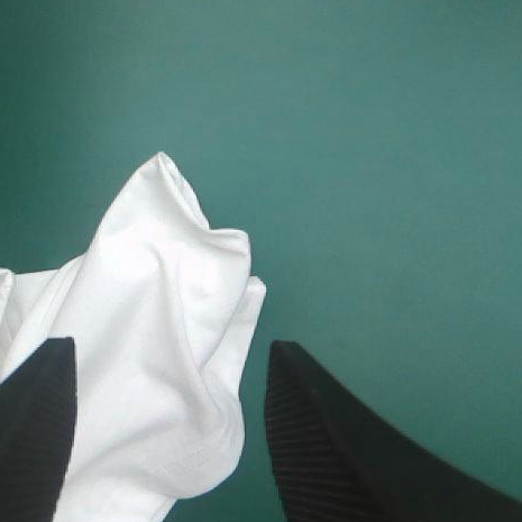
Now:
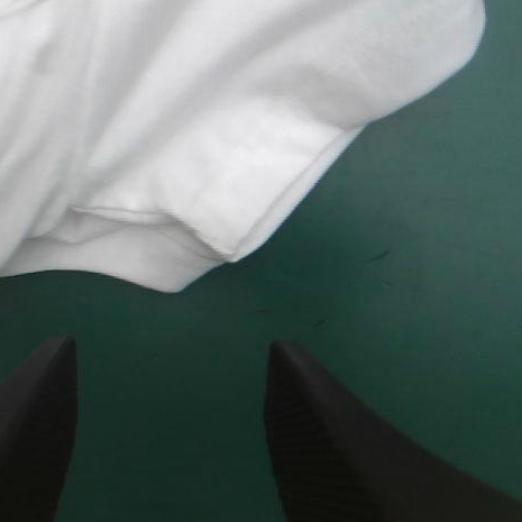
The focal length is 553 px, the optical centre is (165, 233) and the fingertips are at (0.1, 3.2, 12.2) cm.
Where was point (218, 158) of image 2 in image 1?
[83, 521]
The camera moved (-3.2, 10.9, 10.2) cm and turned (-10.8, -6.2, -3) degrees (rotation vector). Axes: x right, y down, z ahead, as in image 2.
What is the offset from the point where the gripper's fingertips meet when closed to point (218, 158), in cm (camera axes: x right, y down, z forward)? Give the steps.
In image 1: (83, 521)
Lens distortion: small
With the camera's turn undone = (83, 521) rotated by (10.8, 6.2, 3) degrees = (136, 394)
Shift in y = 394 - 158 = 236 px
Pixels from centre = 394 - 233 = 161 px
Depth = (focal length × move down - pixels from centre × move ahead) / shift = (553 × 10.9 - 161 × 10.2) / 236 = (6027.7 - 1642.2) / 236 = 4385.5 / 236 = 18.6 cm
Right of the camera = (x - centre x) × depth / focal length = (218 - 165) × 18.6 / 553 = 1.8 cm
Down from the camera = (y - centre y) × depth / focal length = (158 - 233) × 18.6 / 553 = -2.5 cm
Offset = (right, down, depth) - fingertips = (1.8, -2.5, 18.6) - (0.1, 3.2, 12.2) = (1.7, -5.7, 6.4) cm
Between the fingers? no
